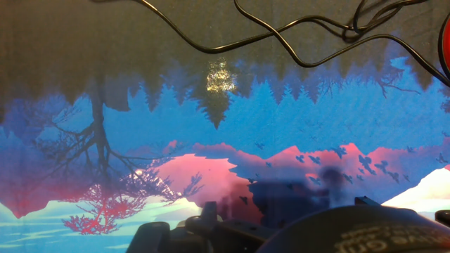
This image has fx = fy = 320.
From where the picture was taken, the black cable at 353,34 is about 42.3 cm away.
